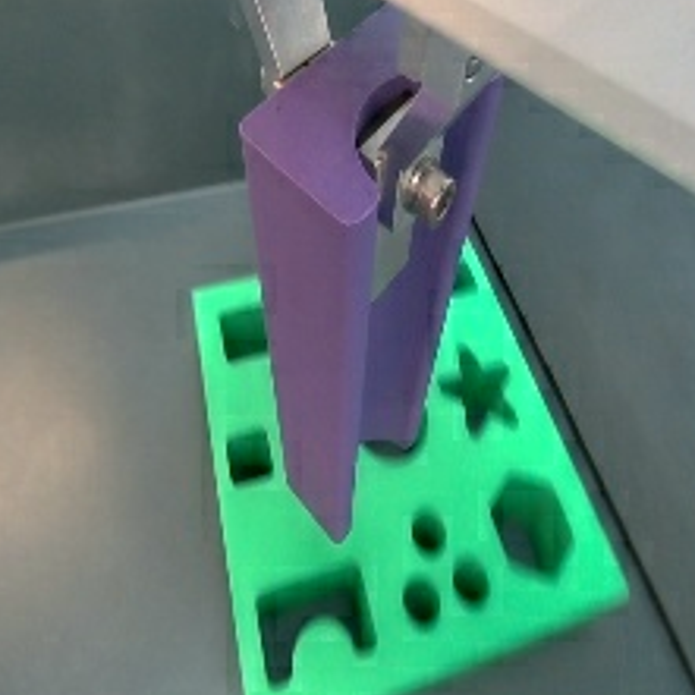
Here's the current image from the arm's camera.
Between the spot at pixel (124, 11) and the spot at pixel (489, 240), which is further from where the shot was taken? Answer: the spot at pixel (489, 240)
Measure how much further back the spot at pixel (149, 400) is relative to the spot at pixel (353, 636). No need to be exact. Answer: about 0.06 meters
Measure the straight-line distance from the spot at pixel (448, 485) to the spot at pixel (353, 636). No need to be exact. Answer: about 0.09 meters
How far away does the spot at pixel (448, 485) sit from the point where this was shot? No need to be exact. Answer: about 0.32 meters
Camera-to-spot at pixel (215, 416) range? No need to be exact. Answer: about 0.32 meters
